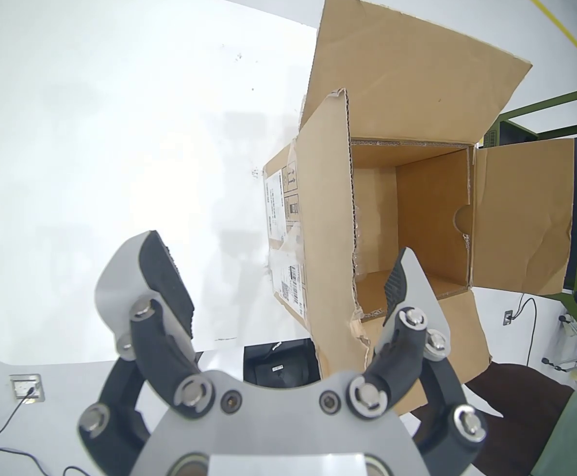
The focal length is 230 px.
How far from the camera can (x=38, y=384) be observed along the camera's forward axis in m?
0.761

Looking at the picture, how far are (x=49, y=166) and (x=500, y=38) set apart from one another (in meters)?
2.787

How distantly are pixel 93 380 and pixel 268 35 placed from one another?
1.260 metres

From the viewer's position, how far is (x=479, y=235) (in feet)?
1.225

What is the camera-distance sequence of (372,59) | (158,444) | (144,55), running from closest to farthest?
(158,444) < (372,59) < (144,55)

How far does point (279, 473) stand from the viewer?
49 mm

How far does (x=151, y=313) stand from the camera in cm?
7.7

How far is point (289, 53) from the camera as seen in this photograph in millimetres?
407

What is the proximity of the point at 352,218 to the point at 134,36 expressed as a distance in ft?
1.428

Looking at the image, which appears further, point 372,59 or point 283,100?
point 283,100

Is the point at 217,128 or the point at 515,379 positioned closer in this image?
the point at 217,128

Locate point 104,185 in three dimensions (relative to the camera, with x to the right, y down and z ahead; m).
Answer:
(-0.270, -0.078, 0.323)

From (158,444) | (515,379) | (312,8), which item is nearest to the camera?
(158,444)

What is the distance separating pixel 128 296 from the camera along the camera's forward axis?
82mm

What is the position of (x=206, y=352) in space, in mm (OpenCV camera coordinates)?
(-146, 204, 404)

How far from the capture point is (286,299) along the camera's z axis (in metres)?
0.347

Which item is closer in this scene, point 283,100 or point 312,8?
point 283,100

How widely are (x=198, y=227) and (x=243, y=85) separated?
0.251 meters

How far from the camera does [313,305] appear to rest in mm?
236

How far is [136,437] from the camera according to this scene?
0.212 ft

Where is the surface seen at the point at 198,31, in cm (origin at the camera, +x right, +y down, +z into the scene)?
(-14.4, -33.3, 35.1)

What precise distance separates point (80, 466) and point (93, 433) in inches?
56.27

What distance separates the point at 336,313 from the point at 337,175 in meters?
0.107
